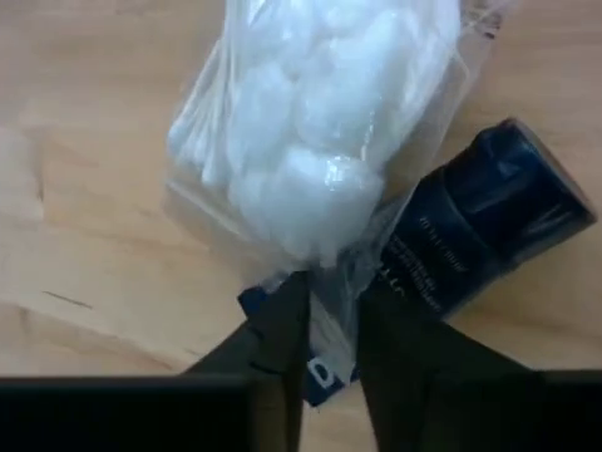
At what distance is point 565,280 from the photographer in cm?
10.5

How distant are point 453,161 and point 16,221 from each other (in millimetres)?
206

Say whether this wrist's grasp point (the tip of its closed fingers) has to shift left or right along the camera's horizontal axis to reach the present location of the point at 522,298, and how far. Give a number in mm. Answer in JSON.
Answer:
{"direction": "right", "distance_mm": 49}

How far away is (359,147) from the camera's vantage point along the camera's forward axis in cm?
8.8

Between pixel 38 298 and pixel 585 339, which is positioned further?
pixel 38 298

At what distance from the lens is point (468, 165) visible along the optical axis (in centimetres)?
8.8

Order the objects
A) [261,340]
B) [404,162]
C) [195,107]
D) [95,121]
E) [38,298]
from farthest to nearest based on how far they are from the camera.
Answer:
[38,298], [95,121], [195,107], [404,162], [261,340]

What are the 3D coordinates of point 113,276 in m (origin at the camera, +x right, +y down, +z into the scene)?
(-0.081, 0.022, 0.175)

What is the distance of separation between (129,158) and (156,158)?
0.014 meters

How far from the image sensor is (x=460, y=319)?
0.117 m

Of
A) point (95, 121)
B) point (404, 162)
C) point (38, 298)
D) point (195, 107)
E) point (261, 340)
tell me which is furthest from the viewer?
point (38, 298)

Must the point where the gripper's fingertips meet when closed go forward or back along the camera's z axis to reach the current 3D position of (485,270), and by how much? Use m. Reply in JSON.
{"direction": "back", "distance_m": 0.019}

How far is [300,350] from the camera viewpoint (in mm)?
72

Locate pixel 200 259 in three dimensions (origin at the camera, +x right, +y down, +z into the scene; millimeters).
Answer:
(-38, 12, 154)

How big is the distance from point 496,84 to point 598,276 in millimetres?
55

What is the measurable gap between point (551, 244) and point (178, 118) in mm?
118

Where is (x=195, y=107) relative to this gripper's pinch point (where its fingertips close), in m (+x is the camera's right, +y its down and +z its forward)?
(-0.045, -0.057, 0.025)

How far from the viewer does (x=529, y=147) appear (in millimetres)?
81

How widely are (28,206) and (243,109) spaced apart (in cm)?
15.0

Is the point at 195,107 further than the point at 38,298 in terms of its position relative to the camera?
No

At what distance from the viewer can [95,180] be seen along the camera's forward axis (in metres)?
0.173

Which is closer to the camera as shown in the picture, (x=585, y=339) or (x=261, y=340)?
(x=261, y=340)

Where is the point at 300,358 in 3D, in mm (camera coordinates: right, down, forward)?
(0, 23, 72)

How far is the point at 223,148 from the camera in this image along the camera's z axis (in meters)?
0.114

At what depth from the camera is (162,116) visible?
0.505ft

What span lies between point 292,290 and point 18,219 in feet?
0.573

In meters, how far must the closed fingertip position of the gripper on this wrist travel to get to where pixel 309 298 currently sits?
0.017
